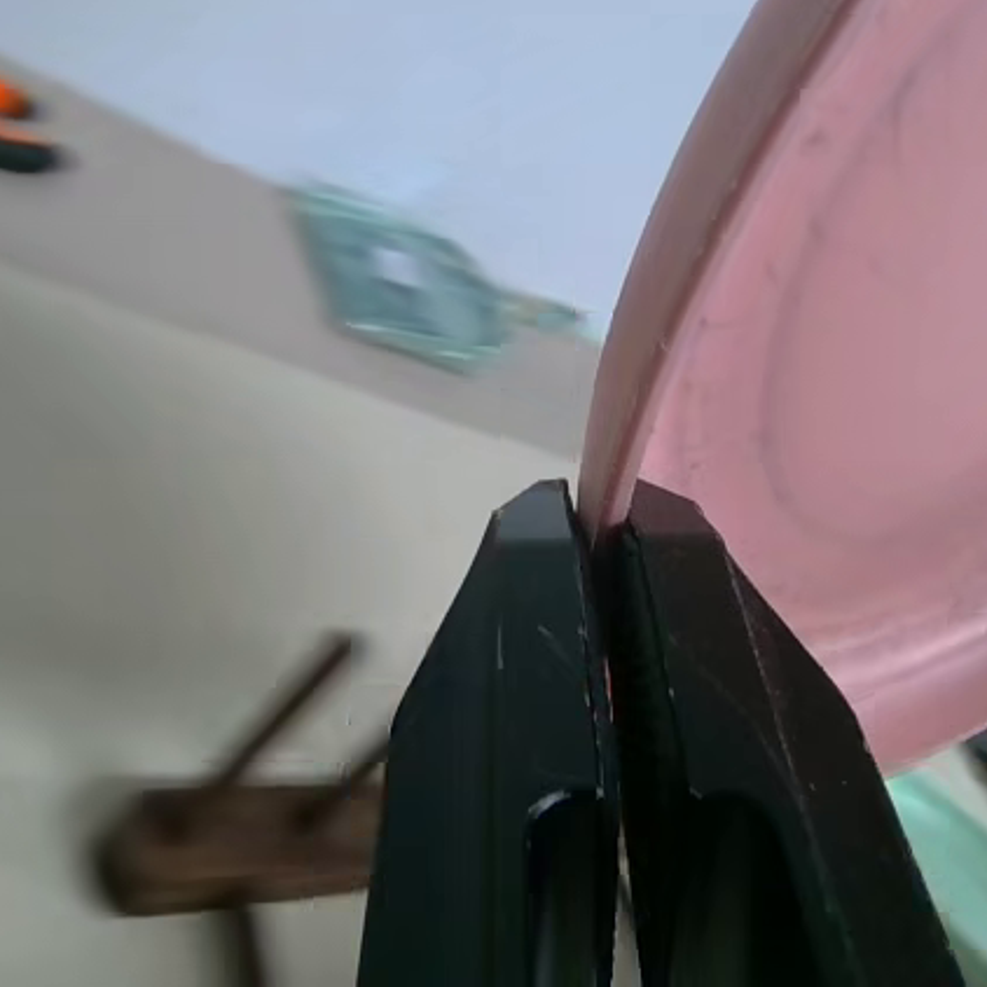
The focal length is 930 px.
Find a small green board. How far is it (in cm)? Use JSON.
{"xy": [408, 288], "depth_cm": 56.3}
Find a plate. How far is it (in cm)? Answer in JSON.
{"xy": [967, 330], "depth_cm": 13.5}
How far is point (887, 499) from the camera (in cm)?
15.7
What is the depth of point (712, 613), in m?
0.07
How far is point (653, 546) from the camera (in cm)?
7.7
